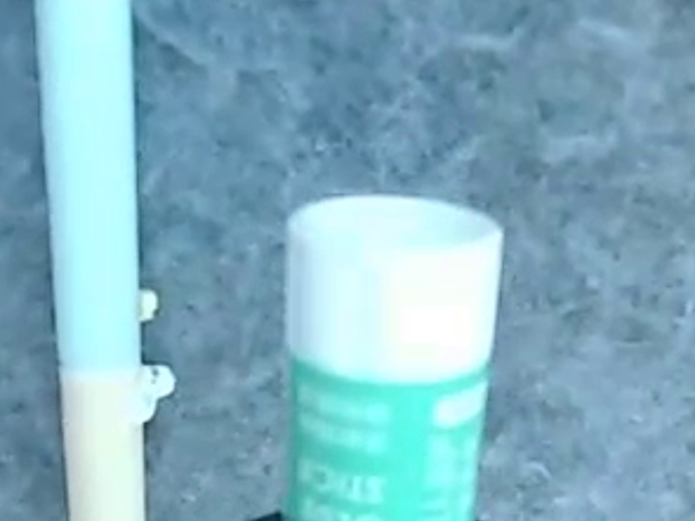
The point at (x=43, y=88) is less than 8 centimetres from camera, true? Nope
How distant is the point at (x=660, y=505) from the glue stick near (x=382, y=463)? 8.1 centimetres
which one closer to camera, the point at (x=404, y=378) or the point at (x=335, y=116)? The point at (x=404, y=378)
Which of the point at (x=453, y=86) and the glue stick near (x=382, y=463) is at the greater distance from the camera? The point at (x=453, y=86)
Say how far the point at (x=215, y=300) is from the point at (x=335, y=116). 3.5 centimetres
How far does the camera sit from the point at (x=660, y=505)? 17.1 centimetres
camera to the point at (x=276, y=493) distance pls 17.8 centimetres
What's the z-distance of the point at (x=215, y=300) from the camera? 16.6 centimetres
